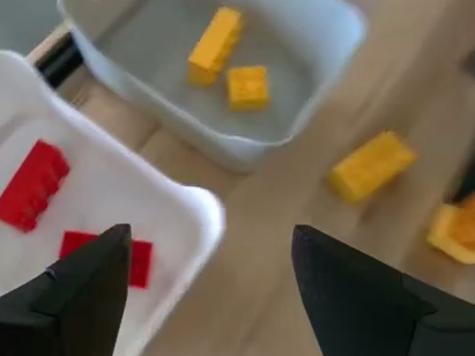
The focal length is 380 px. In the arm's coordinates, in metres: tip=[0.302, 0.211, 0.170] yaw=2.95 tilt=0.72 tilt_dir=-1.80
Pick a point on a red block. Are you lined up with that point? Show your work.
Red block: at (21, 205)
Where the gripper would land if lowered straight down: (190, 292)
Gap right in the picture ~ -0.120 m
Gap up in the picture ~ 0.054 m
Picture right, in the arm's axes = (cos(yaw), sin(yaw)) = (cos(2.95), sin(2.95)) = (-0.982, 0.190)
Picture up, in the arm's axes = (-sin(yaw), cos(yaw)) = (-0.190, -0.982)
Move = gap right * picture right + gap up * picture up = -0.120 * (-0.982, 0.190) + 0.054 * (-0.190, -0.982) = (0.108, -0.076) m
New position = tip + move = (0.302, 0.211) + (0.108, -0.076) = (0.410, 0.135) m
Distance to move = sqrt(0.108**2 + (-0.076)**2) = 0.132 m
Lined up (within 0.02 m)? 0.132 >= 0.02, so no
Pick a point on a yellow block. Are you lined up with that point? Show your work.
Yellow block: at (213, 49)
Where the gripper would land if lowered straight down: (190, 292)
Gap right in the picture ~ 0.018 m
Gap up in the picture ~ 0.190 m
Picture right, in the arm's axes = (cos(yaw), sin(yaw)) = (cos(2.95), sin(2.95)) = (-0.982, 0.190)
Picture up, in the arm's axes = (-sin(yaw), cos(yaw)) = (-0.190, -0.982)
Move = gap right * picture right + gap up * picture up = 0.018 * (-0.982, 0.190) + 0.190 * (-0.190, -0.982) = (-0.054, -0.183) m
New position = tip + move = (0.302, 0.211) + (-0.054, -0.183) = (0.248, 0.028) m
Distance to move = sqrt((-0.054)**2 + (-0.183)**2) = 0.191 m
Lined up (within 0.02 m)? 0.191 >= 0.02, so no
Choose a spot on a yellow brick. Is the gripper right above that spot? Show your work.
Yellow brick: at (383, 157)
Where the gripper would land if lowered straight down: (190, 292)
Gap right in the picture ~ 0.155 m
Gap up in the picture ~ 0.102 m
Picture right, in the arm's axes = (cos(yaw), sin(yaw)) = (cos(2.95), sin(2.95)) = (-0.982, 0.190)
Picture up, in the arm's axes = (-sin(yaw), cos(yaw)) = (-0.190, -0.982)
Move = gap right * picture right + gap up * picture up = 0.155 * (-0.982, 0.190) + 0.102 * (-0.190, -0.982) = (-0.172, -0.071) m
New position = tip + move = (0.302, 0.211) + (-0.172, -0.071) = (0.130, 0.140) m
Distance to move = sqrt((-0.172)**2 + (-0.071)**2) = 0.186 m
Lined up (within 0.02 m)? 0.186 >= 0.02, so no
